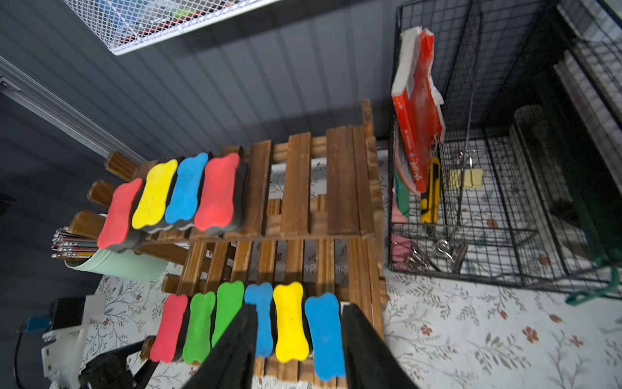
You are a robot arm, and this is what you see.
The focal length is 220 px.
**Self-check: in my camera frame, up or down to aim at the yellow eraser located at (292, 343)?
(1) up
(2) down**
2

**Which direction and how far sideways to align the fingertips with the blue eraser located at (258, 296)?
(1) left by 54 millimetres
(2) right by 54 millimetres**
1

**In a straight line, how far is the red eraser located at (165, 345) from the fingertips?
(1) 29 millimetres
(2) 61 millimetres
(3) 130 millimetres
(4) 278 millimetres**
4

